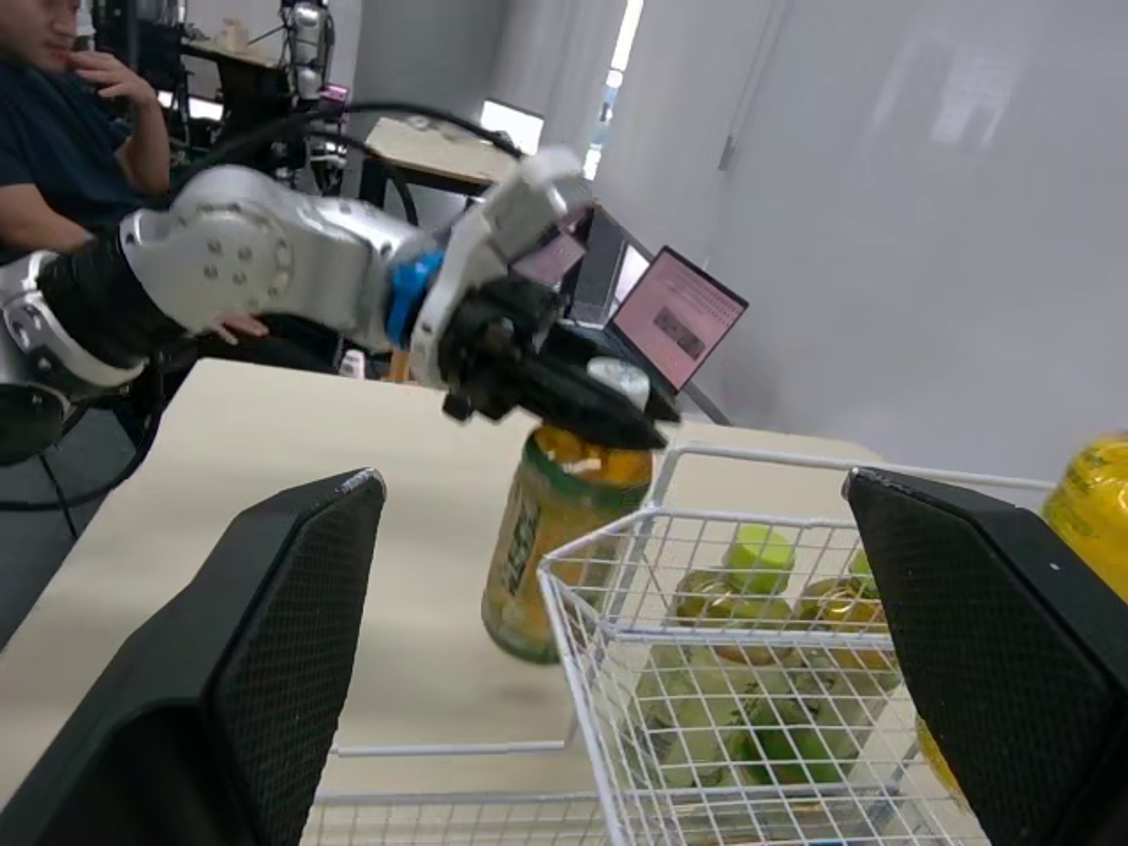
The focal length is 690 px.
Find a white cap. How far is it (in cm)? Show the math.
Pixel: (617, 374)
Endpoints: (595, 359), (649, 395)
Apparent span = sqrt((649 - 595)^2 + (395 - 359)^2) = 65 px
Real span: about 3.1 cm
Depth = focal length * real span / apparent span = 690 * 3.1 / 65 = 32.9 cm
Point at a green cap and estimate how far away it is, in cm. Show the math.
Pixel: (762, 556)
Endpoints: (730, 546), (788, 575)
Apparent span = sqrt((788 - 730)^2 + (575 - 546)^2) = 65 px
Real span: about 2.8 cm
Depth = focal length * real span / apparent span = 690 * 2.8 / 65 = 29.7 cm
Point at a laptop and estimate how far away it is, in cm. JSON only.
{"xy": [675, 316], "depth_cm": 117.3}
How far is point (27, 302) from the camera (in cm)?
29.8
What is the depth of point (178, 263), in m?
0.292
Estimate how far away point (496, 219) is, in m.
0.272
